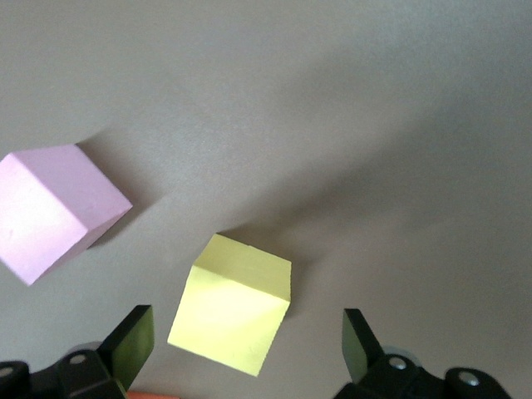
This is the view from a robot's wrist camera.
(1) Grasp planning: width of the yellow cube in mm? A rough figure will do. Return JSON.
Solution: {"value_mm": 63}
